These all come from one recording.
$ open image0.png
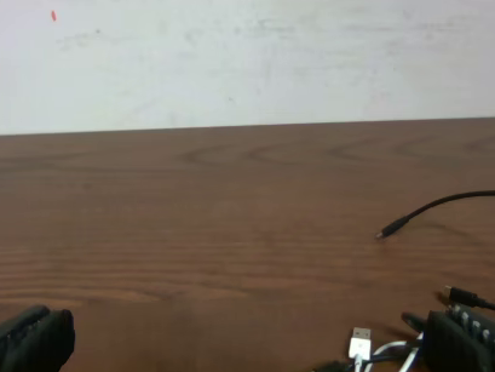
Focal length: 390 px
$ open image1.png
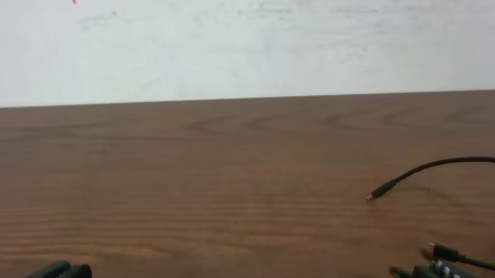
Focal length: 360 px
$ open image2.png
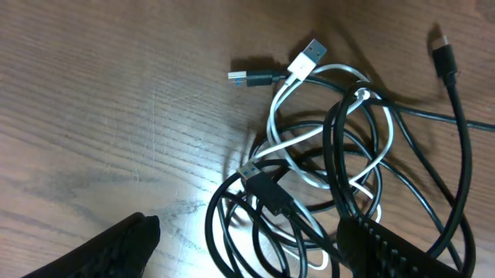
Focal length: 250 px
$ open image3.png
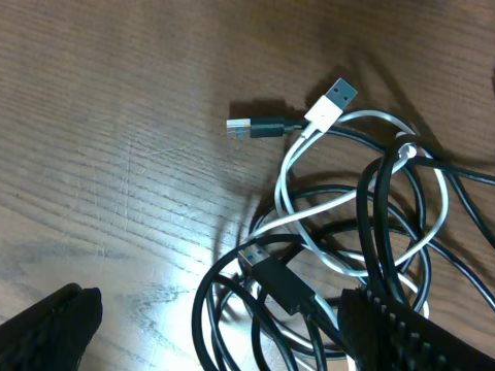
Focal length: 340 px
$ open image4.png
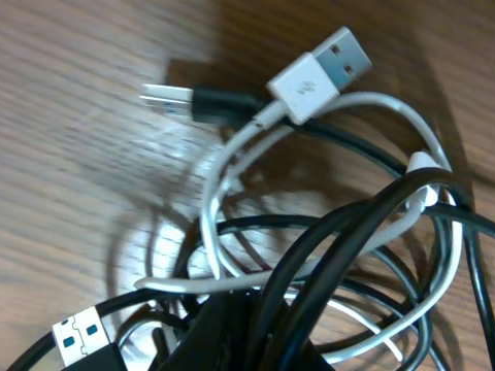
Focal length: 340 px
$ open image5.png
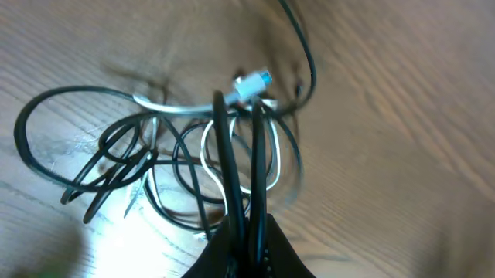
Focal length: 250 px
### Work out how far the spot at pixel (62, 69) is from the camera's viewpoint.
0.217 m

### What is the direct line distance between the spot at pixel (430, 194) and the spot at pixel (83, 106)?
0.437 m

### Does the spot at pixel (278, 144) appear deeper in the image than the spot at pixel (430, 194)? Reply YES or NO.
NO

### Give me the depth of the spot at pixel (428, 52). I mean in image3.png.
0.176 m

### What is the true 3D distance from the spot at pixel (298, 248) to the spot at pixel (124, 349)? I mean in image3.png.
0.139 m

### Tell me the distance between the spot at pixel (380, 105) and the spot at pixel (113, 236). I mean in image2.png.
0.180 m

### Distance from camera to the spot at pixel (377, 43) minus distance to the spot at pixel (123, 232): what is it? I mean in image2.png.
0.095 m

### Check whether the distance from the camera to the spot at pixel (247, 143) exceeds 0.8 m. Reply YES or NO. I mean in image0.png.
NO

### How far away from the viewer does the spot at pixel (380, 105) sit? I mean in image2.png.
0.180 m

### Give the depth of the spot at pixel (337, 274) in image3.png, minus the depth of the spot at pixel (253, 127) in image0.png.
-0.389 m

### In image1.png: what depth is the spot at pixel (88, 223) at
0.351 m

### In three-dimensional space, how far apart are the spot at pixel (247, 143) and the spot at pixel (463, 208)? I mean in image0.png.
0.282 m

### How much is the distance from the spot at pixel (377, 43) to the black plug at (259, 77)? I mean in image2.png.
0.086 m

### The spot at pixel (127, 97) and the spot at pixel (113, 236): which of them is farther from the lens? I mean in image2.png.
The spot at pixel (127, 97)

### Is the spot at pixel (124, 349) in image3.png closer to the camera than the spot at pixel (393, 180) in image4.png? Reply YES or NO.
NO

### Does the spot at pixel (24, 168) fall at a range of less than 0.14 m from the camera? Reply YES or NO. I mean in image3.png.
NO

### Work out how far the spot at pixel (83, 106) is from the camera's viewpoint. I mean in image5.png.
0.227 m

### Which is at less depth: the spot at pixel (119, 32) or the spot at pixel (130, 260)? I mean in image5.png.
The spot at pixel (119, 32)

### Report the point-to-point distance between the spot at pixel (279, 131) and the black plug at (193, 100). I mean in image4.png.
0.027 m

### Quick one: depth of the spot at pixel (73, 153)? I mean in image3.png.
0.187 m

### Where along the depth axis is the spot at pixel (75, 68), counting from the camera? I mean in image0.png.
0.551 m

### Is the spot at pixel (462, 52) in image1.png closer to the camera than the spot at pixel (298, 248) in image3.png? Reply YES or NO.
NO

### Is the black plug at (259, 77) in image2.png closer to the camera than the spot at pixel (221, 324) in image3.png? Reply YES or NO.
YES

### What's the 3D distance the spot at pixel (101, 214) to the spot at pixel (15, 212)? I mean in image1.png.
0.090 m

